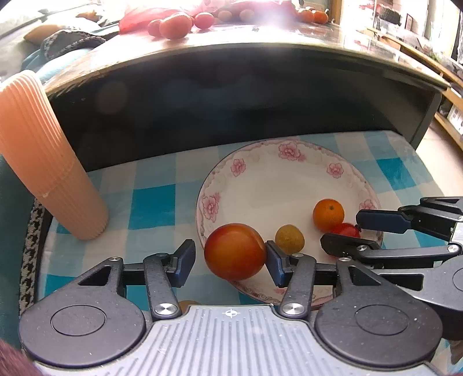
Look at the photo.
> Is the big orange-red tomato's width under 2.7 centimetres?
no
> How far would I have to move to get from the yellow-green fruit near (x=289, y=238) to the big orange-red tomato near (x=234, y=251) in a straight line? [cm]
7.3
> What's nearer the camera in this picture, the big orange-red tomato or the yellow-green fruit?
big orange-red tomato
